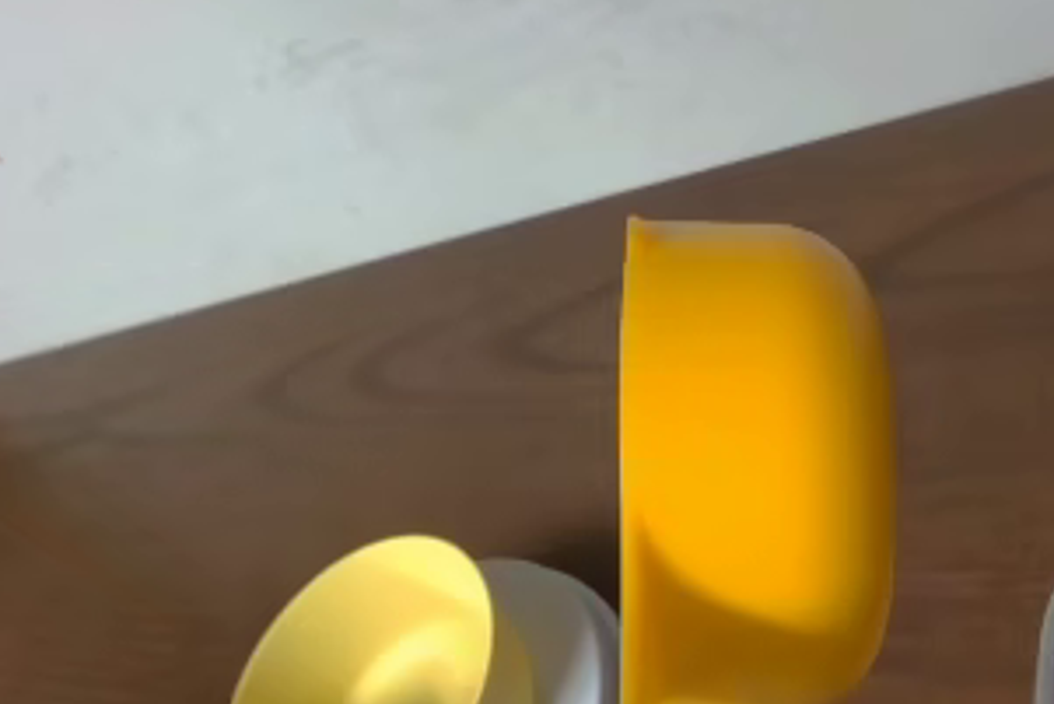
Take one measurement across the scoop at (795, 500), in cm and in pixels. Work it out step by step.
Actual span ~ 2.5 cm
Endpoints: (621, 500), (891, 500)
Span in the image = 891 - 621 = 270 px
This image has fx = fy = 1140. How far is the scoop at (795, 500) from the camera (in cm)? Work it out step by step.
Depth = focal length * actual span / span in the image = 1140 * 2.5 / 270 = 10.6 cm
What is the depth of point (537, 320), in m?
0.622
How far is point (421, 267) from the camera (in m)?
0.719
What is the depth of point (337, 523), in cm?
60.4
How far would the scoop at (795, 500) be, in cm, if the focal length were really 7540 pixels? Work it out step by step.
Depth = focal length * actual span / span in the image = 7540 * 2.5 / 270 = 69.8 cm
